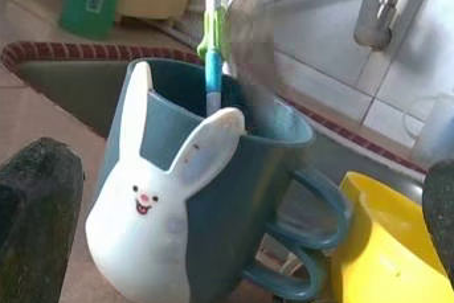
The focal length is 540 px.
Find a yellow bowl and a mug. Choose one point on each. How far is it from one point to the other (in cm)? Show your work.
Yellow bowl: at (391, 286), depth ≈ 20.0 cm
Mug: at (191, 187), depth ≈ 19.7 cm
Difference across the image ≈ 8.4 cm
Depth difference = 20.0 - 19.7 = 0.3 cm
Straight-line distance = √(difference across the image² + depth difference²) = √(8.4² + 0.3²) = 8.4 cm
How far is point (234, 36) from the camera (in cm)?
25.8
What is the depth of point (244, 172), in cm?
19.8
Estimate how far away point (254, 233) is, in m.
0.219
